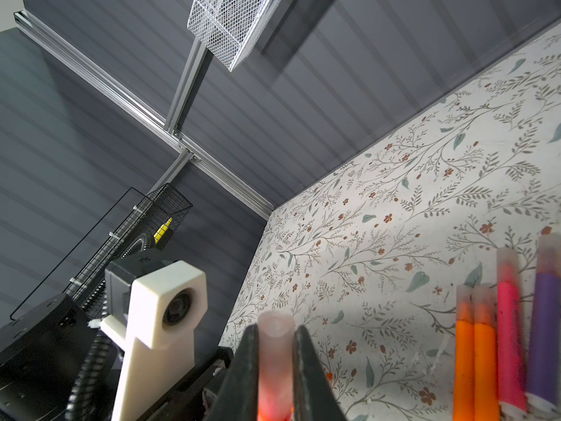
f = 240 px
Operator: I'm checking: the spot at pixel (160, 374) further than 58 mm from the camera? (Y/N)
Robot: Y
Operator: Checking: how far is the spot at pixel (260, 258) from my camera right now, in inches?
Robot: It's roughly 29.7 in from the lens.
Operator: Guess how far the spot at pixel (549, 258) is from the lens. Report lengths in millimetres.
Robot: Estimated at 209 mm.
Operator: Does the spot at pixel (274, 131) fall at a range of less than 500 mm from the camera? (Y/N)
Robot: N
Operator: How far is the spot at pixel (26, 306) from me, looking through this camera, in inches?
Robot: Looks like 19.7 in.
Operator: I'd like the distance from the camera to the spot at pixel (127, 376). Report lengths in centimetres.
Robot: Roughly 11.7 cm.
